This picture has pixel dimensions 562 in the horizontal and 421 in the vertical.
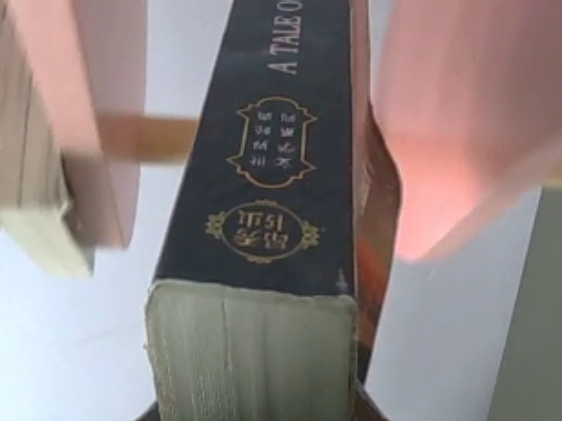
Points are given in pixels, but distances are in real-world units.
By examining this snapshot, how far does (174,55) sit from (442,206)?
328mm

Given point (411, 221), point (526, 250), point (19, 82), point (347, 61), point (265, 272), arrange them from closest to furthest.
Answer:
1. point (265, 272)
2. point (347, 61)
3. point (19, 82)
4. point (411, 221)
5. point (526, 250)

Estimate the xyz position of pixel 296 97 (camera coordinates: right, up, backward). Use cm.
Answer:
(0.2, 1.7, -10.7)

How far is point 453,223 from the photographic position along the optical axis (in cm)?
32.5

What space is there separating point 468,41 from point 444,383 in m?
0.482

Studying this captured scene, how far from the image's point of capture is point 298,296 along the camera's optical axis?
7.5 centimetres

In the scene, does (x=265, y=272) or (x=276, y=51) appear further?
(x=276, y=51)

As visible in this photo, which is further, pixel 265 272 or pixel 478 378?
pixel 478 378

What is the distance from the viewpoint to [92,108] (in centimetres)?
22.1

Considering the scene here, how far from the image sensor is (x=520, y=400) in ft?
2.124

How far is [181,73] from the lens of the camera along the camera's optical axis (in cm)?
60.1

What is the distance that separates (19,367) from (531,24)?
0.568 meters

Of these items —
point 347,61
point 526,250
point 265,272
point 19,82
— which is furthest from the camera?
point 526,250

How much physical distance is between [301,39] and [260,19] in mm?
11

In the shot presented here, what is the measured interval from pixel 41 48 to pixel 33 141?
0.226 feet

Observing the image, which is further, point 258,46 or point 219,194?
point 258,46

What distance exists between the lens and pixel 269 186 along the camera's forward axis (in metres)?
0.090

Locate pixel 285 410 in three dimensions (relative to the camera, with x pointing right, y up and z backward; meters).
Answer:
(0.001, -0.023, -0.082)

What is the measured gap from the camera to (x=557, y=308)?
0.596m

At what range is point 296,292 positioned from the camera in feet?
0.247

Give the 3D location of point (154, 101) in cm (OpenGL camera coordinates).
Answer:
(-10.5, 9.0, -60.5)

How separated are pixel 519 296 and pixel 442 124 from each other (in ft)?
1.219

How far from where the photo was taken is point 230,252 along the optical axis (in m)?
0.080
